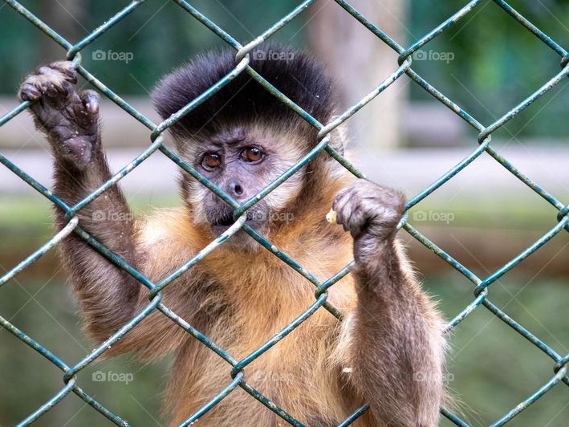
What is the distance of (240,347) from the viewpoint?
10.4 ft

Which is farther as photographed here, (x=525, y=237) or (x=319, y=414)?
(x=525, y=237)

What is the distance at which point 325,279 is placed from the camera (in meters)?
3.17

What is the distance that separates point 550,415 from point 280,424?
629cm

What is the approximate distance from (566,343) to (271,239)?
6658mm

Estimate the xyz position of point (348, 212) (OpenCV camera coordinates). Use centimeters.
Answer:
(20, 0, 228)

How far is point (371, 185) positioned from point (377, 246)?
0.19 m

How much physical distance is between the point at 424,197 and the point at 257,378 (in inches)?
47.7

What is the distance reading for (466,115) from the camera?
7.21ft

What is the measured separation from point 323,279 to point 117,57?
6.17 feet

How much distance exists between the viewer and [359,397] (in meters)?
2.98

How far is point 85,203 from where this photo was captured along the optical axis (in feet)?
6.09

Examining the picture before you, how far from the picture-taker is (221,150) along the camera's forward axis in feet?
11.8

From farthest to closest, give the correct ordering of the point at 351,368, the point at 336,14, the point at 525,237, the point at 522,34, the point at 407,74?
the point at 522,34 → the point at 336,14 → the point at 525,237 → the point at 351,368 → the point at 407,74

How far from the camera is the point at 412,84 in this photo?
10142mm

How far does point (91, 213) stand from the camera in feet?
9.43

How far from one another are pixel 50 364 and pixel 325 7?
4.92 meters

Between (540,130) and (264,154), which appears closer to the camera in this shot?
(264,154)

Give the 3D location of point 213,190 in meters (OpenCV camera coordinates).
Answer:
(-0.19, -0.06, 1.92)

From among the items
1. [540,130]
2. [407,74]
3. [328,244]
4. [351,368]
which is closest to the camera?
[407,74]

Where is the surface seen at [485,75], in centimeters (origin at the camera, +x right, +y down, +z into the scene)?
(284, -195, 1055)

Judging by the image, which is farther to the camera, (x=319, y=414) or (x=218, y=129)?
(x=218, y=129)

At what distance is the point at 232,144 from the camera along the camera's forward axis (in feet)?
11.8
